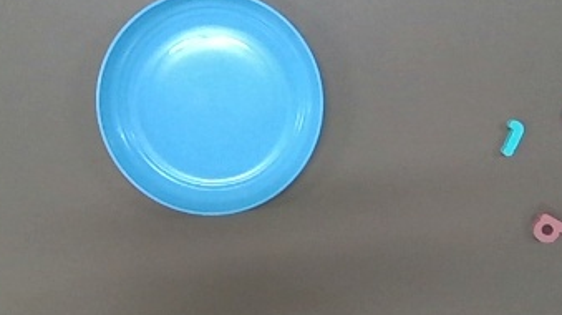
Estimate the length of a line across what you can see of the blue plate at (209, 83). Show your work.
Real span ≈ 19.6 cm
Edges: (98, 101), (322, 101)
Span in pixels = 322 − 98 = 224 px
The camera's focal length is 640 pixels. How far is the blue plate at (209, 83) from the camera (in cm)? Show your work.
Depth = focal length × real span ÷ span in pixels = 640 × 19.6 ÷ 224 = 56.0 cm
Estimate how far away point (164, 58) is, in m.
0.573
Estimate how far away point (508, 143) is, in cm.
58.5
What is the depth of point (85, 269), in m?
0.607
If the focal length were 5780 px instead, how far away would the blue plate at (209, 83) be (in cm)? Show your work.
Depth = focal length × real span ÷ span in pixels = 5780 × 19.6 ÷ 224 = 505.8 cm
